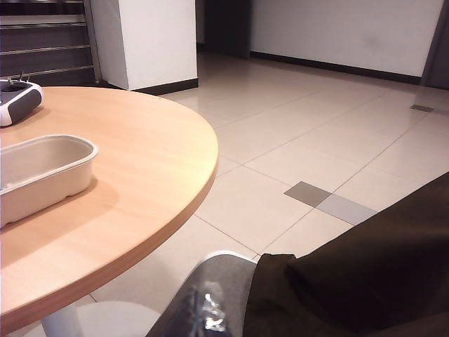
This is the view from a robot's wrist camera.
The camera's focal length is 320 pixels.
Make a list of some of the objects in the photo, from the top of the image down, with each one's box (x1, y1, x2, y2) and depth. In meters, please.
1. white and black controller: [0, 78, 43, 126], 0.631 m
2. beige plastic tray: [0, 135, 98, 227], 0.449 m
3. gray chair: [146, 251, 256, 337], 0.675 m

